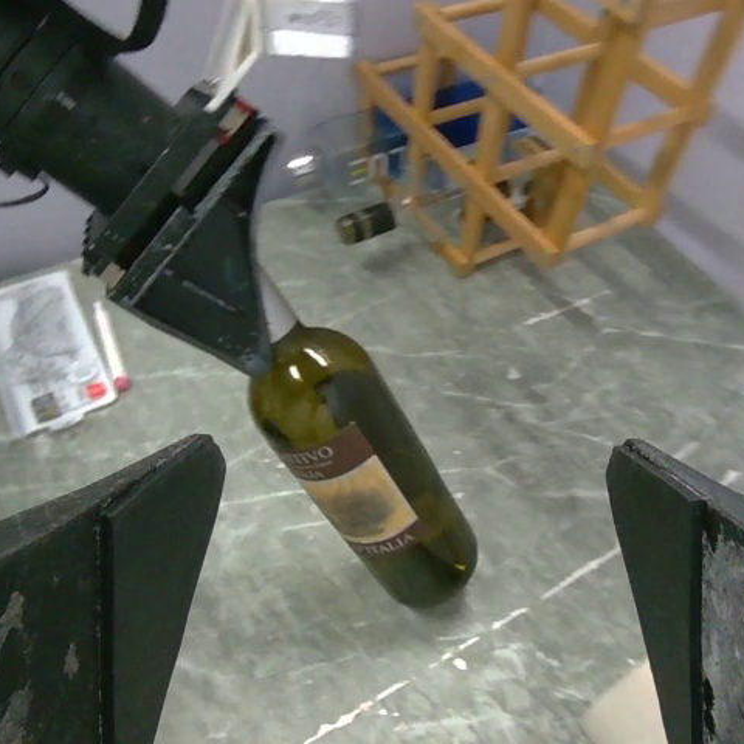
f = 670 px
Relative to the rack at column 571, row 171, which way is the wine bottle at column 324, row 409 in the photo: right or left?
left
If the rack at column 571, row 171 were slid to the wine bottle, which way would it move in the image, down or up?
down
